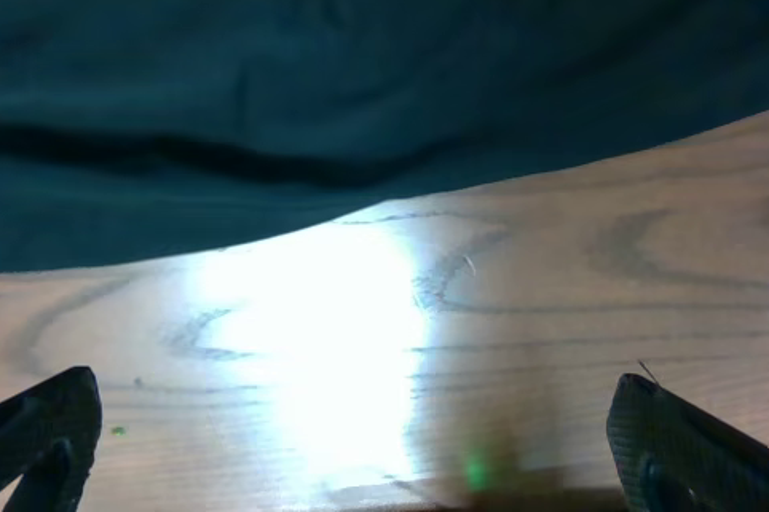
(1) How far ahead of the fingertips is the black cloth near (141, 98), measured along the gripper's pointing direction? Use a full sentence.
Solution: Ignoring sideways offset, the black cloth is ahead of the fingertips along the gripper's axis by 162 millimetres.
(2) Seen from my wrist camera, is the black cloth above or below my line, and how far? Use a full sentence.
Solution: Looking through the wrist camera, the vertical separation between the gripper's forward line and the black cloth is 26 millimetres up.
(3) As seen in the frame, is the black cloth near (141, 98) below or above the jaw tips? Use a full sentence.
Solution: In the frame, the black cloth near (141, 98) is above the jaw tips.
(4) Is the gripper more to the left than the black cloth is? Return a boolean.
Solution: False
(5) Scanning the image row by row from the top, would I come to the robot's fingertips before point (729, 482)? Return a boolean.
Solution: True.
